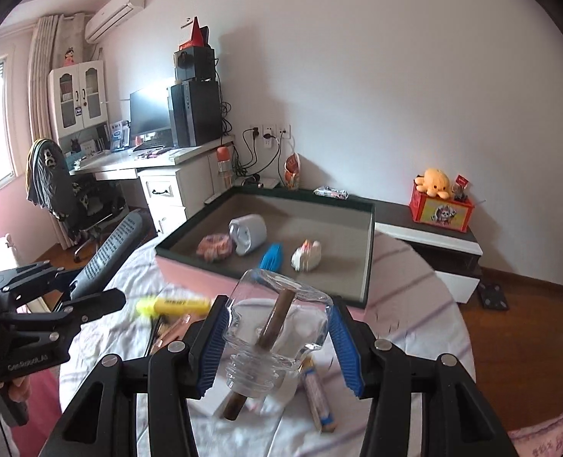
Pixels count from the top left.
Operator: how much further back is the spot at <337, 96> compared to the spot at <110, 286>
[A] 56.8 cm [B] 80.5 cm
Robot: [B]
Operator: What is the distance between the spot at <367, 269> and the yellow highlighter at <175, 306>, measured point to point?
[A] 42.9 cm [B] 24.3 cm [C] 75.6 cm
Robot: [B]
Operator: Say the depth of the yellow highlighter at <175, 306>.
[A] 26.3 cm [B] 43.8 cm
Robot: [A]
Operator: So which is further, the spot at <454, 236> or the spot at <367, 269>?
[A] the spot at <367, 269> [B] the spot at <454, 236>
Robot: [B]
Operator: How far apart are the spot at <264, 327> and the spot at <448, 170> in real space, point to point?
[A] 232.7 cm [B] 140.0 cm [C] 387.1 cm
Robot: [B]
